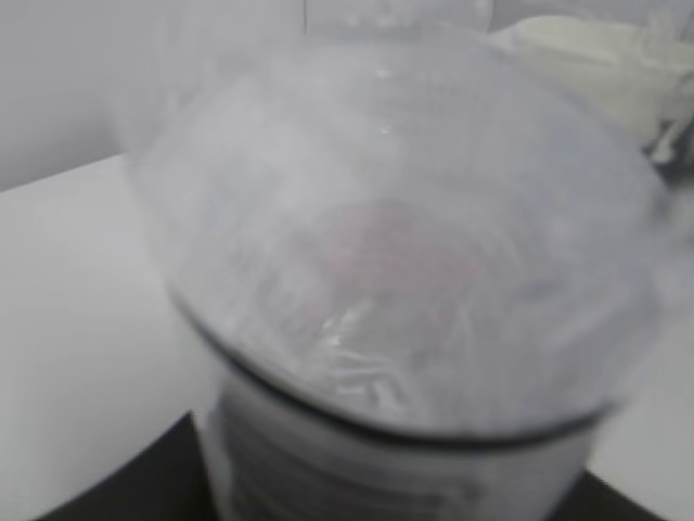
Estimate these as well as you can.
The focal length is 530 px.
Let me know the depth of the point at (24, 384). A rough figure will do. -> 18 centimeters
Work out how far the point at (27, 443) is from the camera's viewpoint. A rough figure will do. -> 17 centimeters
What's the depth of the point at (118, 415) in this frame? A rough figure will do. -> 18 centimeters
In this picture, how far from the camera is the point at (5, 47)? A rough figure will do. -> 29 centimeters
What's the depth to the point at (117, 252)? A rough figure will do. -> 24 centimeters
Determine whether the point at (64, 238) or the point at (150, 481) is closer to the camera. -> the point at (150, 481)
